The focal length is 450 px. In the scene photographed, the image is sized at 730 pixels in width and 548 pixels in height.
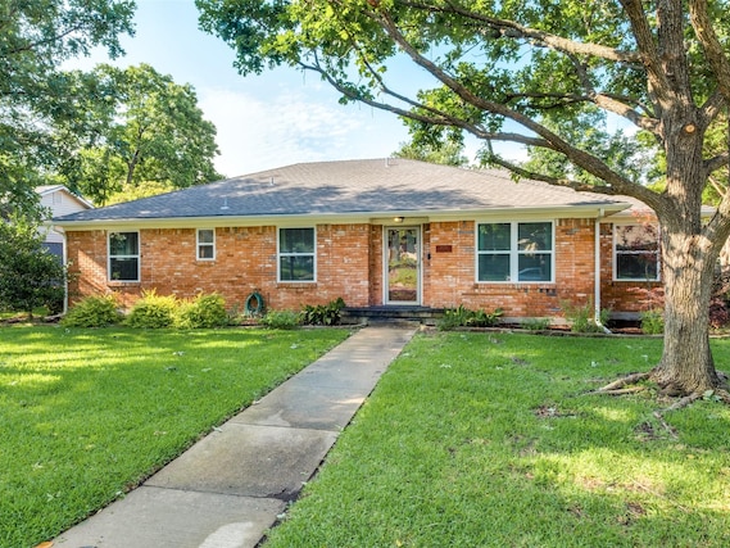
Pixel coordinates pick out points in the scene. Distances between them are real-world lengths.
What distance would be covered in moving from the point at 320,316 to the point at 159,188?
58.2 ft

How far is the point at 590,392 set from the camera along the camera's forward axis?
543 cm

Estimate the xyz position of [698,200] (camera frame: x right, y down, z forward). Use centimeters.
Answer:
(381, -84, 523)

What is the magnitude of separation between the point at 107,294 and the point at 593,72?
13.1 meters

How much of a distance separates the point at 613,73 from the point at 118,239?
1268cm

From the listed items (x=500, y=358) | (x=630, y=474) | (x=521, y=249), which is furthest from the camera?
(x=521, y=249)

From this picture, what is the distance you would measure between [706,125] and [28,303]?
1506 cm

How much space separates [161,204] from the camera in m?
13.2

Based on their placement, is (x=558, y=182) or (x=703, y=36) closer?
(x=703, y=36)

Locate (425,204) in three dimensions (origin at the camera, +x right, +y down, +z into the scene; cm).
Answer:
(143, -165, 1084)

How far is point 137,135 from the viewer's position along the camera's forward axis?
1051 inches

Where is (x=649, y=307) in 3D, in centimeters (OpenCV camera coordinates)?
(685, 80, 1102)

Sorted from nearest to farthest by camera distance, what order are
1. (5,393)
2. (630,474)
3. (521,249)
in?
(630,474)
(5,393)
(521,249)

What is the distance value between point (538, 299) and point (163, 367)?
8.08 metres

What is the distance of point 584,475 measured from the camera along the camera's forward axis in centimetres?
344

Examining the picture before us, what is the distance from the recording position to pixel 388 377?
20.3 feet

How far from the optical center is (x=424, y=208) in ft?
34.8

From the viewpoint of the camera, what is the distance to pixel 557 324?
1046 centimetres

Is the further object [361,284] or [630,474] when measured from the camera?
[361,284]

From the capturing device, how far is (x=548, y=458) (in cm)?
370

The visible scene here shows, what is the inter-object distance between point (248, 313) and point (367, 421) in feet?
25.7

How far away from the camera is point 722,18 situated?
741 centimetres

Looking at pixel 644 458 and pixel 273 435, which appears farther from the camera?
pixel 273 435
